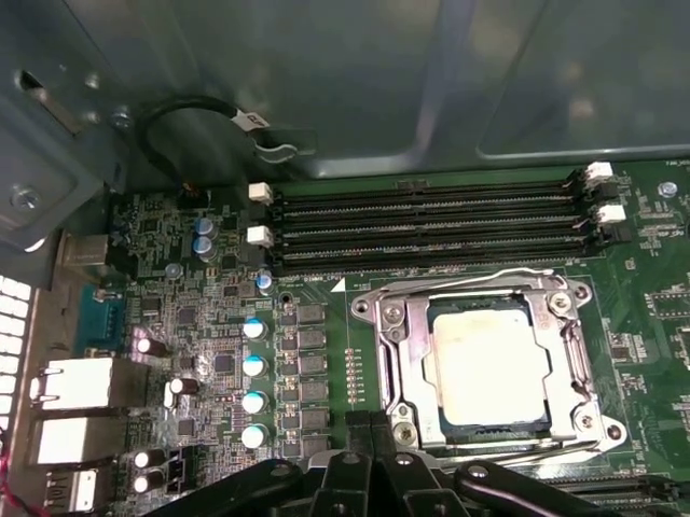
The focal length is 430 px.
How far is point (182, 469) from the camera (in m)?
0.155
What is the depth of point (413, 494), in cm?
8.8
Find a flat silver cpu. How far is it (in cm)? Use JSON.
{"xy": [485, 362], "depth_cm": 16.6}
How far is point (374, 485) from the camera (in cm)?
11.3
